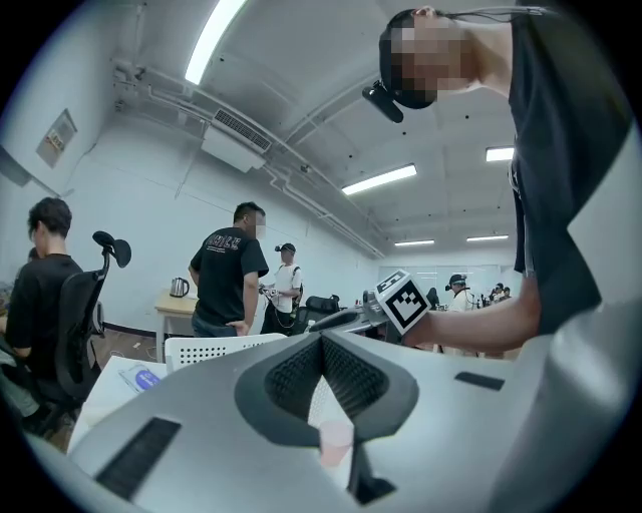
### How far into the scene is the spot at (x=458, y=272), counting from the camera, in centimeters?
Roughly 416.6 centimeters.

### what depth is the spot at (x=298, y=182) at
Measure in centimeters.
Roughly 299.9 centimeters.

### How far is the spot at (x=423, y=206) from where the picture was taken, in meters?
Roughly 3.860 meters.

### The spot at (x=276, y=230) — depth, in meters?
Roughly 3.039 meters.

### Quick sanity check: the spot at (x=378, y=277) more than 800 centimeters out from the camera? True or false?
False.

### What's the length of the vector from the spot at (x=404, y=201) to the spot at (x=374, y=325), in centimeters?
Roughly 464.7 centimeters.

